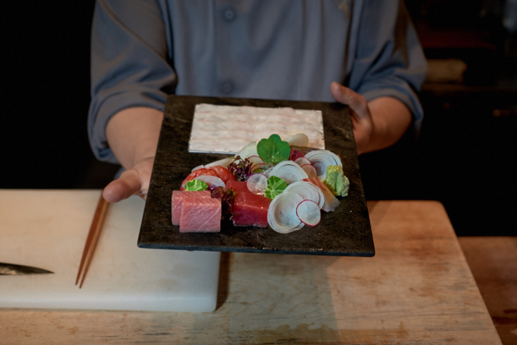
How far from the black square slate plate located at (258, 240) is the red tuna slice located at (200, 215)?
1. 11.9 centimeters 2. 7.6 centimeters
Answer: 2
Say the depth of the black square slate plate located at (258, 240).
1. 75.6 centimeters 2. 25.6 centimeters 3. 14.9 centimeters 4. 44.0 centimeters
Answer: 1
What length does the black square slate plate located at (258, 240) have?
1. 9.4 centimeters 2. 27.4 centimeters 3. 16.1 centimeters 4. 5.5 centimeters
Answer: 2
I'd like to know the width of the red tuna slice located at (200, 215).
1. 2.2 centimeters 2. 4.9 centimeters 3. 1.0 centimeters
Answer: 2
